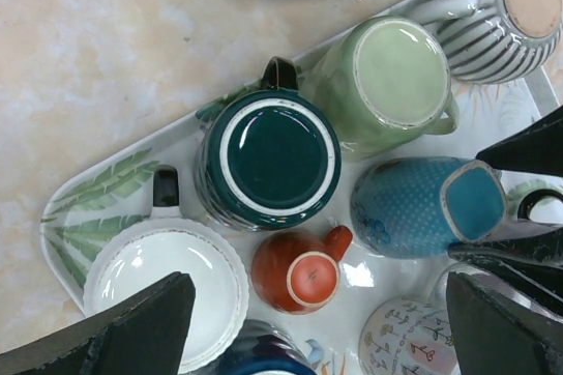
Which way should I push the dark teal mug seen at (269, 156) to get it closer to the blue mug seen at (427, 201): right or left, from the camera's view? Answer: Right.
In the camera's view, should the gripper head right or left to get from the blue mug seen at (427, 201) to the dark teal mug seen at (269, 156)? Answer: Left.
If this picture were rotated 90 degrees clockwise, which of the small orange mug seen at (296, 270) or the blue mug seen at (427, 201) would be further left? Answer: The small orange mug.
